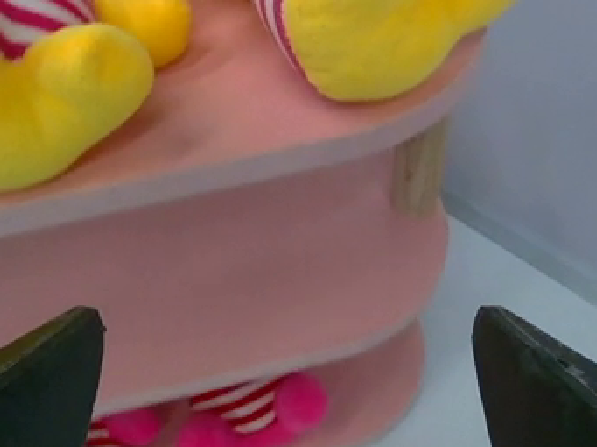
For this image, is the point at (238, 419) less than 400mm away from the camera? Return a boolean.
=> False
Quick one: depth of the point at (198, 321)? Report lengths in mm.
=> 403mm
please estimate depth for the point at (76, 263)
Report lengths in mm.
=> 434mm
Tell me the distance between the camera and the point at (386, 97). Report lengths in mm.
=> 261mm
